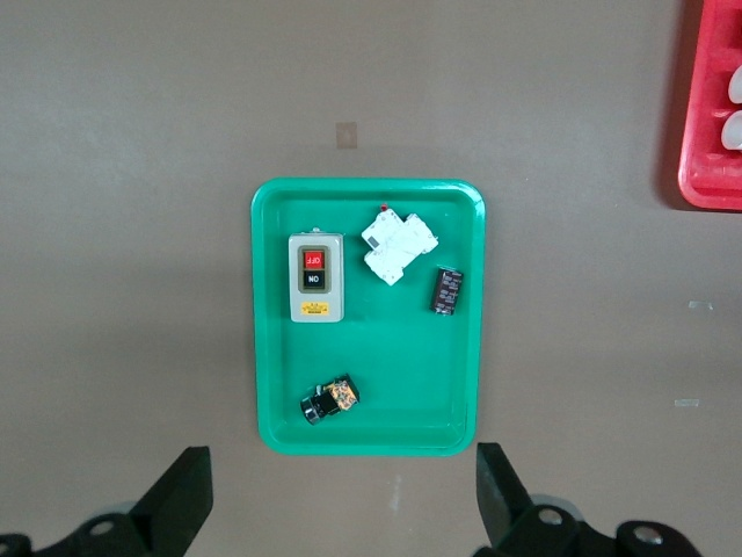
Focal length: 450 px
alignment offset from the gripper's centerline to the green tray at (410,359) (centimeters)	5.5 right, then 6.5 down
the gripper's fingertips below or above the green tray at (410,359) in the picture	below
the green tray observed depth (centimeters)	55.7
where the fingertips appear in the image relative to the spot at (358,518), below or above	above
